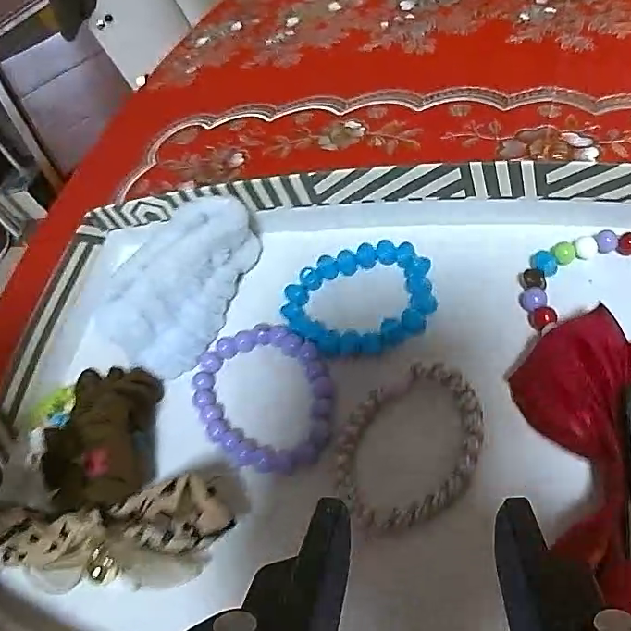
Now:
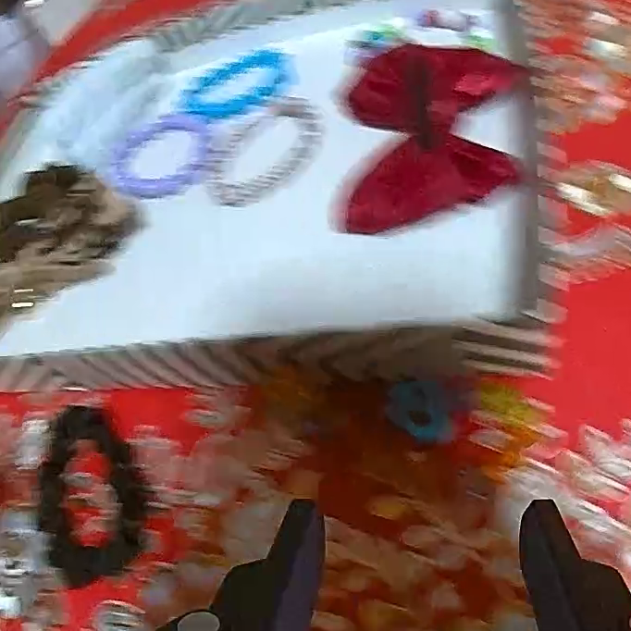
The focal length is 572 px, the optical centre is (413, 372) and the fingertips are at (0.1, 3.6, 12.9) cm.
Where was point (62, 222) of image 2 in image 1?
[142, 514]
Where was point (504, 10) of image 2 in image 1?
out of view
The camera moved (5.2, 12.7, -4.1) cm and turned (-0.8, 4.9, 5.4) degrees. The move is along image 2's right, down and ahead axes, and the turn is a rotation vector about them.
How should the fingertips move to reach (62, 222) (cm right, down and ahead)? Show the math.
Same point in image 1: (142, 514)
Lens distortion: too large to triangulate
Estimated depth ~ 21.9 cm
Right of the camera ~ -16.0 cm
Down from the camera ~ -6.8 cm
From the fingertips = (right, down, depth) - fingertips = (-16.0, -6.8, 21.9) - (0.1, 3.6, 12.9) = (-16.1, -10.4, 9.0) cm
Is that point where the fingertips would close? no
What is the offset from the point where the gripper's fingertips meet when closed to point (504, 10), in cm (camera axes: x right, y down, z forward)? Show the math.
Same point in image 1: out of view, so can't triangulate
Estimated depth ~ 24.0 cm
Right of the camera ~ 4.5 cm
Down from the camera ~ -17.9 cm
From the fingertips = (right, down, depth) - fingertips = (4.5, -17.9, 24.0) - (0.1, 3.6, 12.9) = (4.4, -21.5, 11.1) cm
Is that point where the fingertips would close? no
